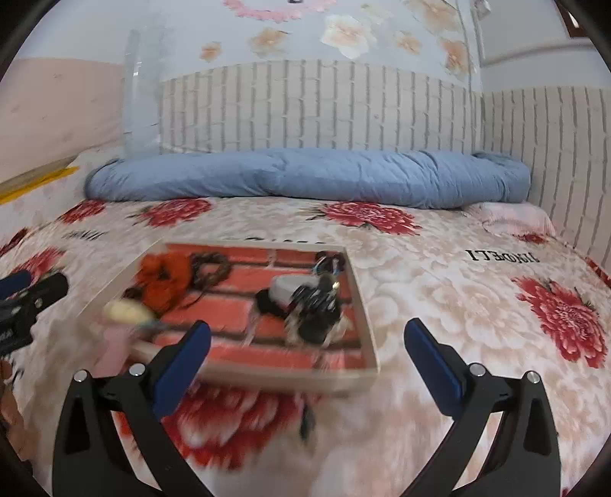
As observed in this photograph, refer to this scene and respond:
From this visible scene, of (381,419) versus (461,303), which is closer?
(381,419)

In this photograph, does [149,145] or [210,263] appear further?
[149,145]

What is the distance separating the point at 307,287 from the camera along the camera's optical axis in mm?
234

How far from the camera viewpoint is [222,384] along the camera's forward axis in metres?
0.181

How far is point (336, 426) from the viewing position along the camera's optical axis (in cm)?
15.0

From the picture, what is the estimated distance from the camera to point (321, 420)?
0.512 ft

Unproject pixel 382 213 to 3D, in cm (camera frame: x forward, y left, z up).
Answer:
(63.7, -21.6, 10.5)

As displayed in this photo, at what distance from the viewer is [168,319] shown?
0.783ft

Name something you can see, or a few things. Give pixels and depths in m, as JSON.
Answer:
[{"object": "rolled blue quilt", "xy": [306, 176], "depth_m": 0.718}, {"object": "bedspread", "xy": [477, 305], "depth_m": 0.268}, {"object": "shallow tray", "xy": [361, 309], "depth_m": 0.248}]

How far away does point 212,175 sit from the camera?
727 mm

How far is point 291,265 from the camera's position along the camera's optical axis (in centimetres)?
37.2

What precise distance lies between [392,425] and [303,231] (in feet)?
1.307

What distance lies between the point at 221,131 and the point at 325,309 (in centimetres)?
116.3

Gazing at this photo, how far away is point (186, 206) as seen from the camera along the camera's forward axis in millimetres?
644

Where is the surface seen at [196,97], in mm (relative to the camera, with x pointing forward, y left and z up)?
(956, 588, 813)

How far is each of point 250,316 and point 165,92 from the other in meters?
1.380

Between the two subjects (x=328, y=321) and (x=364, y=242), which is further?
(x=364, y=242)

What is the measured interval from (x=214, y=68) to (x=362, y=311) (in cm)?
131.8
